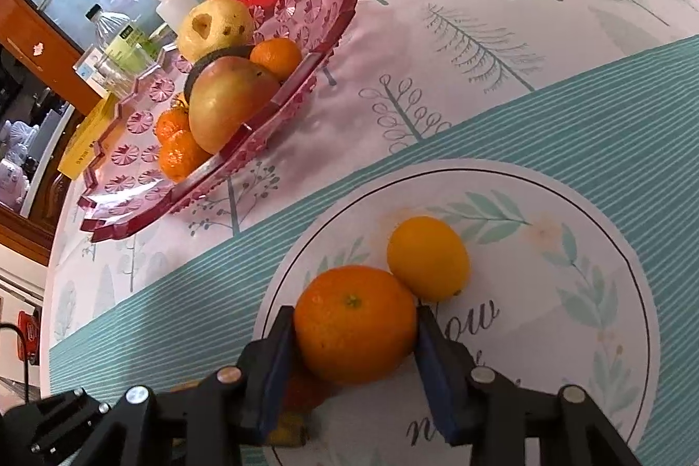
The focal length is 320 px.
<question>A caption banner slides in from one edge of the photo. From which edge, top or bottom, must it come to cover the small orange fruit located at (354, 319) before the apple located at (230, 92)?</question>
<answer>bottom</answer>
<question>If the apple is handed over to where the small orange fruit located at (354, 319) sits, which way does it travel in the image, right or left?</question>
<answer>right</answer>
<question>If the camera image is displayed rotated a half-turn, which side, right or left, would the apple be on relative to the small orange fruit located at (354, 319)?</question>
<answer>right</answer>
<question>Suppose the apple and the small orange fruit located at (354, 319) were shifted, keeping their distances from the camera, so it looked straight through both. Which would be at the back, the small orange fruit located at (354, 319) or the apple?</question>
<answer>the apple</answer>
